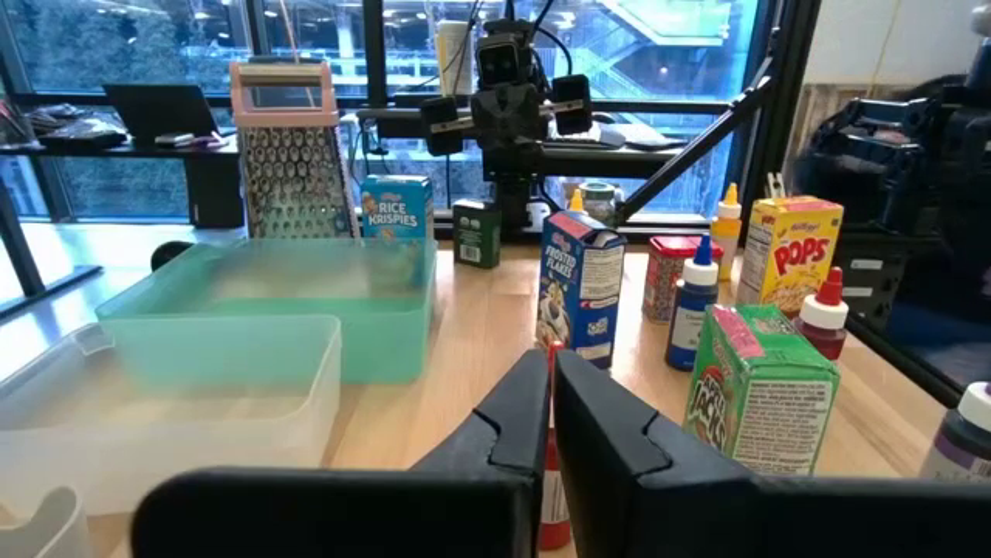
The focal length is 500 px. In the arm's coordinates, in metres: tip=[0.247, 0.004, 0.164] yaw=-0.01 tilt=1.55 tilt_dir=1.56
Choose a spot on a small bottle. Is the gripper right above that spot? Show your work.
Small bottle: pixel (697, 293)
Where the gripper would land: below the picture
Offset right in the picture ≈ 0.154 m
Offset up in the picture ≈ 0.288 m
Picture right, in the arm's axes = (cos(yaw), sin(yaw)) = (cos(-0.01), sin(-0.01)) = (1.000, -0.010)
Picture up, in the arm's axes = (-sin(yaw), cos(yaw)) = (0.010, 1.000)
Move = offset right · picture right + offset up · picture up = 0.154 · (1.000, -0.010) + 0.288 · (0.010, 1.000) = (0.157, 0.286) m
Goal = tip + move = (0.247, 0.004) + (0.157, 0.286) = (0.404, 0.290) m
Distance to move = √(0.157² + 0.286²) = 0.326 m
Lined up (within 0.02 m)? 0.326 ≥ 0.02, so no
